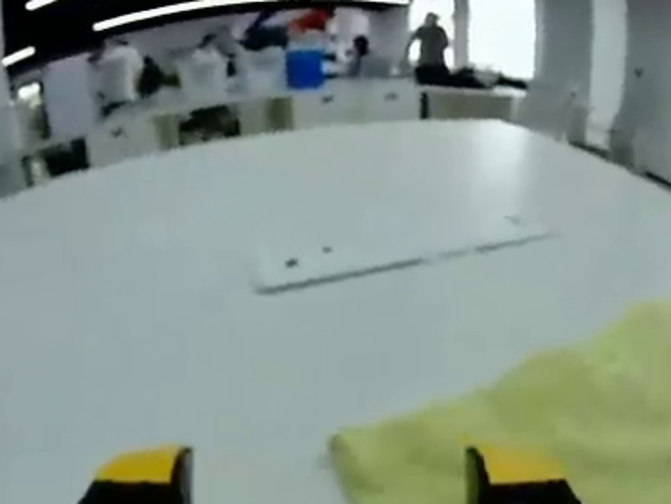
the white tabletop seen at 96,335 z-depth: 22.2 centimeters.
Euclidean the white tabletop seen at 96,335–the spot at pixel 443,281: 24.9 centimeters.
depth of the soft yellow cloth garment seen at 599,443: 13.1 centimeters.
the spot at pixel 443,281 camera depth: 26.7 centimeters.
the spot at pixel 405,278 depth (from camera): 27.5 centimeters.
farther target (the spot at pixel 515,429, the spot at pixel 569,200): The spot at pixel 569,200.
